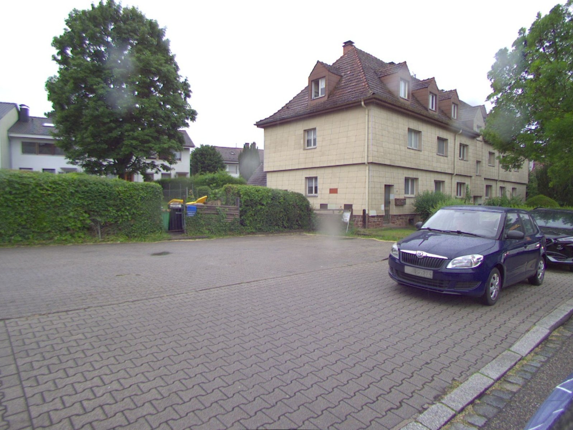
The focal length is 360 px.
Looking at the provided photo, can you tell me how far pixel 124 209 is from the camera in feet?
39.6

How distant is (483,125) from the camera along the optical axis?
16.1m

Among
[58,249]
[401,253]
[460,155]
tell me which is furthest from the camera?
[460,155]

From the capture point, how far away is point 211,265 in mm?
7563

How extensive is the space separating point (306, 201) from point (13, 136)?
34821mm

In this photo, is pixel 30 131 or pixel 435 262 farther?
pixel 30 131

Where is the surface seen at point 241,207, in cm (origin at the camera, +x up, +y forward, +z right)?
(34, 1580, -198)

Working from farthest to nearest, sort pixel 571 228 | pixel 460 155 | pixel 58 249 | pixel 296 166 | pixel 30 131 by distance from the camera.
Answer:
pixel 30 131 > pixel 460 155 > pixel 296 166 > pixel 58 249 > pixel 571 228

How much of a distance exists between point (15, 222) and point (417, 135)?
63.1 feet

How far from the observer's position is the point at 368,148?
1733 cm

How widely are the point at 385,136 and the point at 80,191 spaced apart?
541 inches

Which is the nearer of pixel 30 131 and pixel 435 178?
pixel 435 178

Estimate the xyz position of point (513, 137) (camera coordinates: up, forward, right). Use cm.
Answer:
(289, 1382, 876)

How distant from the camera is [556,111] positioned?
41.6 feet

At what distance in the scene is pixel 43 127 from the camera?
38427mm

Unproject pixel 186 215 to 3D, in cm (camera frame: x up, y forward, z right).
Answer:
(-3, 1357, -383)

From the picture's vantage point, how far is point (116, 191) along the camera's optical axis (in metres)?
11.9

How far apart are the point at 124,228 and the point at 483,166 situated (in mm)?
26312

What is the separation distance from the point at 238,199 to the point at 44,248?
747cm

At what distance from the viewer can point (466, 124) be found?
26334 millimetres

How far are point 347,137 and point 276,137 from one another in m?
5.57

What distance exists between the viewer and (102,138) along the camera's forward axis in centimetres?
2515
